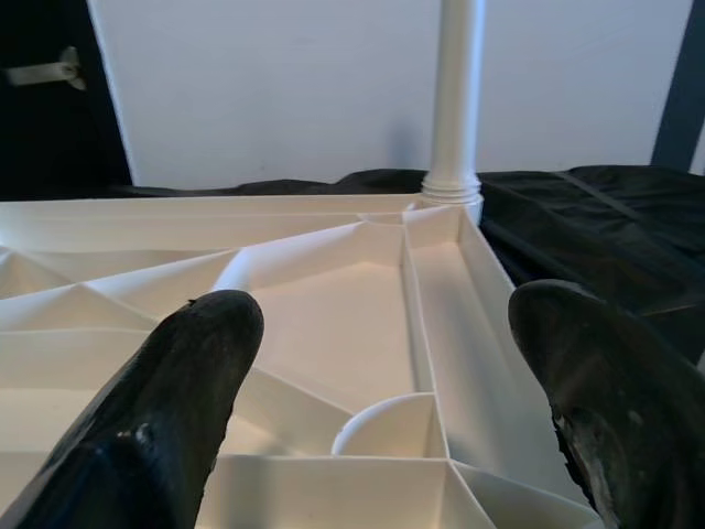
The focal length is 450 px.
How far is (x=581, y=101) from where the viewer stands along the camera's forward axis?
57.3cm

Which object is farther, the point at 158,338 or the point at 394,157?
the point at 394,157

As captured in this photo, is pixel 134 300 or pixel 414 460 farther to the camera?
pixel 134 300

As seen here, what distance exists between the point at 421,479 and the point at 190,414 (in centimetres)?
8.3

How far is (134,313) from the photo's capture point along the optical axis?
22.1cm

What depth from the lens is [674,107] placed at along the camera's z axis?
0.566 metres

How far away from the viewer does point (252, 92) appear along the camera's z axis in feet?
1.906

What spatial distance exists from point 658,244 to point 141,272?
383 mm

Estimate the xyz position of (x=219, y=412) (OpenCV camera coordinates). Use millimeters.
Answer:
(-24, 28, 81)

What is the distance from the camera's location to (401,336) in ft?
0.735

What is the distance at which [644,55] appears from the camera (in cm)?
55.9

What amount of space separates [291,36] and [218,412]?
573 mm

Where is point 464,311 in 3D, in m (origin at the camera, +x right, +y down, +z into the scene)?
(0.063, 0.030, 0.248)

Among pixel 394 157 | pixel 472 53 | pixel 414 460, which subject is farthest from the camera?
pixel 394 157

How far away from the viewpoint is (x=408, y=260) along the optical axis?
289mm

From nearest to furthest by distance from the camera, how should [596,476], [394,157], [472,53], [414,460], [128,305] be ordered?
1. [596,476]
2. [414,460]
3. [128,305]
4. [472,53]
5. [394,157]

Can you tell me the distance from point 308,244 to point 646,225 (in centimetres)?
32.3

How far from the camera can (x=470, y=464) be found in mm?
152

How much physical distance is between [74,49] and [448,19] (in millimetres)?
518

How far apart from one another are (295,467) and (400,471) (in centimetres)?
3.0

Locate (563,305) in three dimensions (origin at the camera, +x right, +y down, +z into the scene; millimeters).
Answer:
(39, 9, 82)

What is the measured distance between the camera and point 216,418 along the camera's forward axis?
0.079 meters

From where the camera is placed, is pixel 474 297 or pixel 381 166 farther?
pixel 381 166
